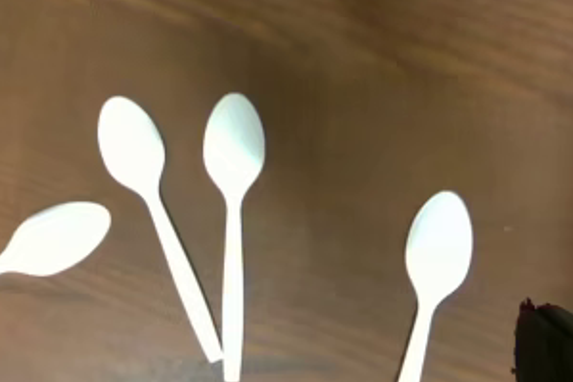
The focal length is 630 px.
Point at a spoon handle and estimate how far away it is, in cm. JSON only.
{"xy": [171, 248], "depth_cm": 36.8}
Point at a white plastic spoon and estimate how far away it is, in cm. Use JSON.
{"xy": [129, 139], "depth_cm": 38.7}
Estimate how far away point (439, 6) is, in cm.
40.1
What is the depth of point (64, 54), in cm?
40.4
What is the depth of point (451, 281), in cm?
35.6
